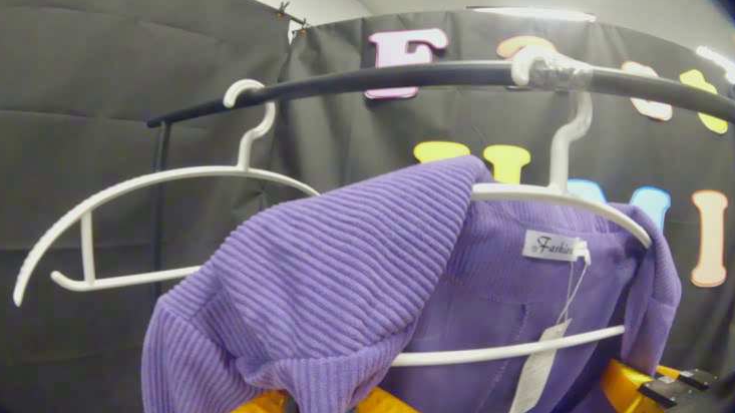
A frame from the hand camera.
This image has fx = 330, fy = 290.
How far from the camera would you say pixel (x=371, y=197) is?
134 millimetres.

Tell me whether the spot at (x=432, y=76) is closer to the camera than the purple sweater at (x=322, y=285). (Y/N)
N.

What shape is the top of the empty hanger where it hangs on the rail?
It is a curved hook.

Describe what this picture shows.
A purple ribbed garment hangs on a white hanger from a black rail, next to an empty white hanger, with colourful letters on a dark backdrop behind.

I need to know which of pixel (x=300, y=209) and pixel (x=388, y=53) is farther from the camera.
Pixel (x=388, y=53).

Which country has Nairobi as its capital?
Kenya

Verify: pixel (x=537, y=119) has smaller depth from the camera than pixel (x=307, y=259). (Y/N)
N.

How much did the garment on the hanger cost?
Can't tell from the photo.

